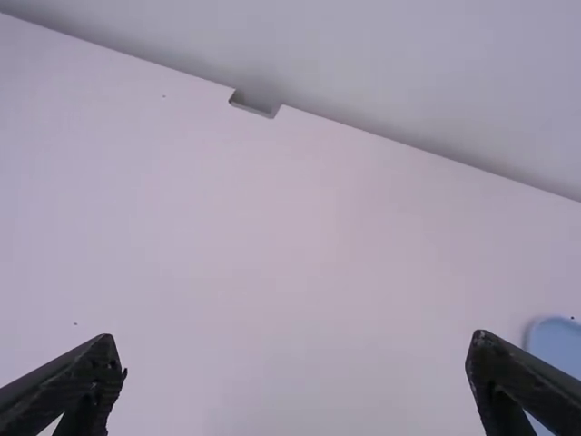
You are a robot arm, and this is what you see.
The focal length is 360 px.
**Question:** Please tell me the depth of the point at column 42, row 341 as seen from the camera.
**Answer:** 29.9 cm

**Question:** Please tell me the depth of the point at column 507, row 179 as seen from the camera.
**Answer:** 44.8 cm

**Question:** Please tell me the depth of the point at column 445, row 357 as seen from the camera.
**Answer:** 32.7 cm

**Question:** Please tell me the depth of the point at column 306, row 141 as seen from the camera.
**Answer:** 44.3 cm

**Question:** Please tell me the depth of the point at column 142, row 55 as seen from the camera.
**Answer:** 51.7 cm

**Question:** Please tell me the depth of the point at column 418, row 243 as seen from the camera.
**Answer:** 38.6 cm

